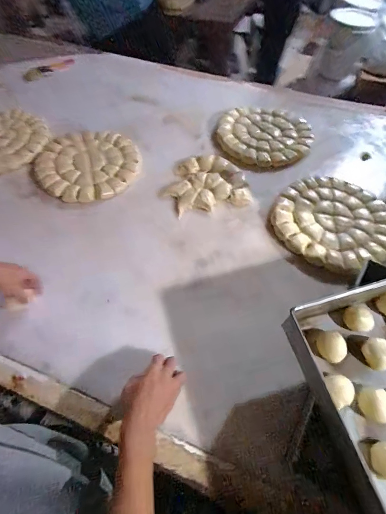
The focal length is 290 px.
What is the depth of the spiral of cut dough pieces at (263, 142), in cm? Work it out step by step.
Opposite edges: (214, 131), (311, 146)
Real span ≈ 31.0 cm
Apparent span = √((311 − 214)² + (146 − 131)²) = 98 px
Distance from the camera = focal length × real span / apparent span = 290 × 31.0 / 98 = 91.7 cm
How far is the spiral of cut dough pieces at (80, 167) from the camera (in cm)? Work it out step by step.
Opposite edges: (31, 167), (141, 167)
Real span ≈ 31.5 cm
Apparent span = 141 − 31 = 110 px
Distance from the camera = focal length × real span / apparent span = 290 × 31.5 / 110 = 83.0 cm
